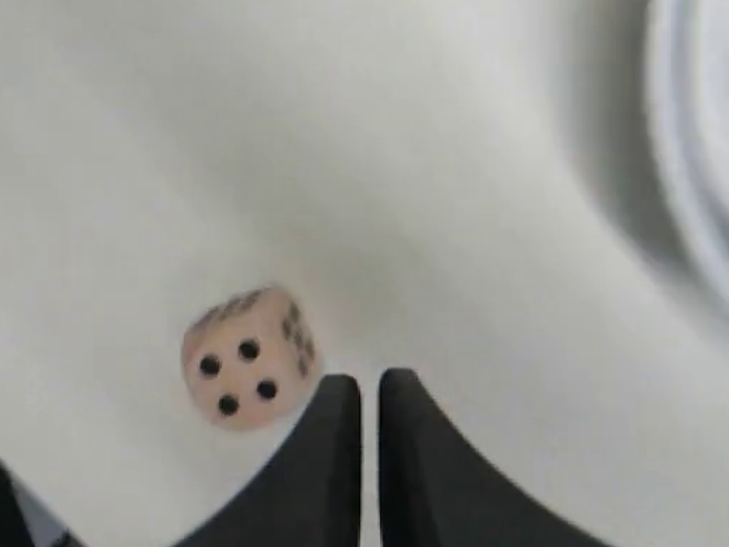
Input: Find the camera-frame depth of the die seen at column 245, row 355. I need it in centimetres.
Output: That's 18.0 cm.
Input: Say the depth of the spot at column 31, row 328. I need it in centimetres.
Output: The camera is 21.1 cm from the spot at column 31, row 328.
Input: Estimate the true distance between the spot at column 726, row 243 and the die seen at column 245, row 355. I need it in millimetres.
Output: ~124 mm
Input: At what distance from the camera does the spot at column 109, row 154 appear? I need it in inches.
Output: The depth is 7.6 in.
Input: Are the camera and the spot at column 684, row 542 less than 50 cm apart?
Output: Yes.
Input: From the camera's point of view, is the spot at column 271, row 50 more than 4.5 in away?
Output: Yes.
